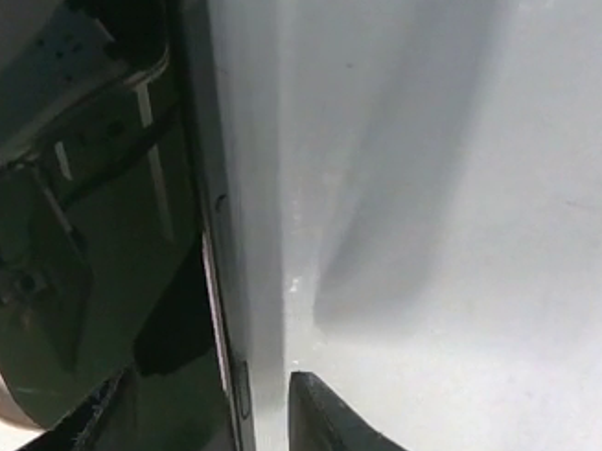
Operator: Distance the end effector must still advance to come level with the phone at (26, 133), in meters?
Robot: ~0.019 m.
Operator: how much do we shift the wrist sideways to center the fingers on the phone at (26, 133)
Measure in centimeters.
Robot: Left: 3.2 cm.
